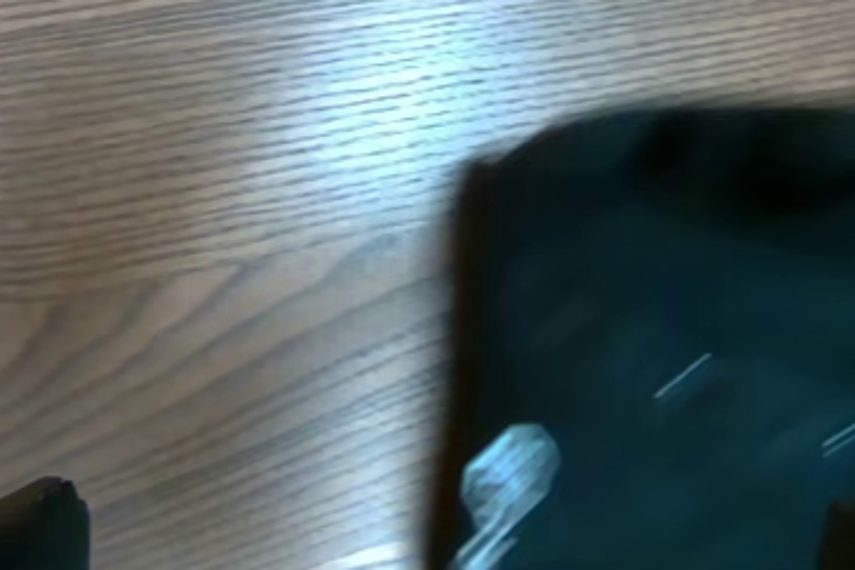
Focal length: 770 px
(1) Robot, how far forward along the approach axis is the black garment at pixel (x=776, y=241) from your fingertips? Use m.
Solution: 0.206 m
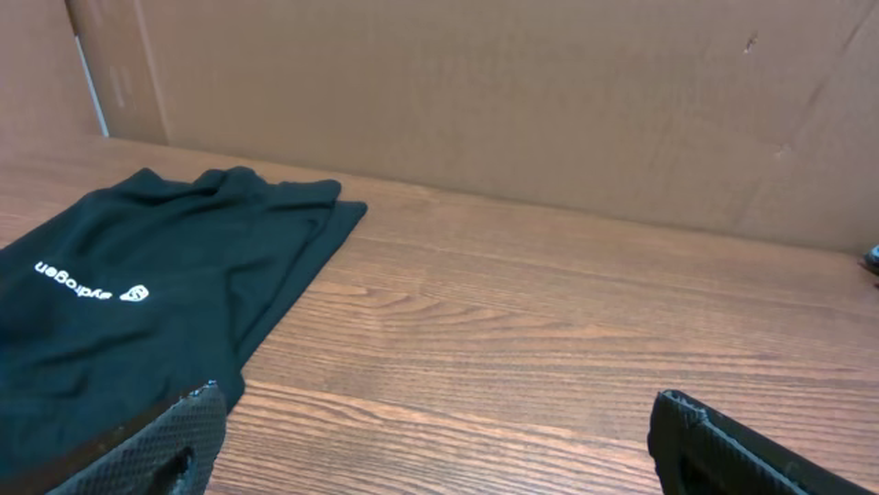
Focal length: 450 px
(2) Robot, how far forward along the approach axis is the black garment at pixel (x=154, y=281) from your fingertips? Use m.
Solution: 0.239 m
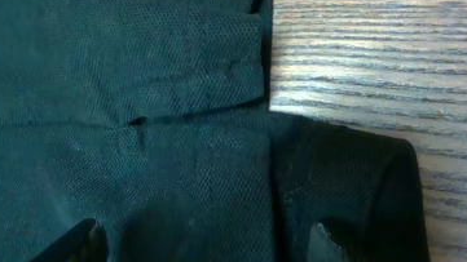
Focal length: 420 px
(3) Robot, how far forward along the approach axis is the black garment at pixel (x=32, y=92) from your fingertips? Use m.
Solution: 0.057 m
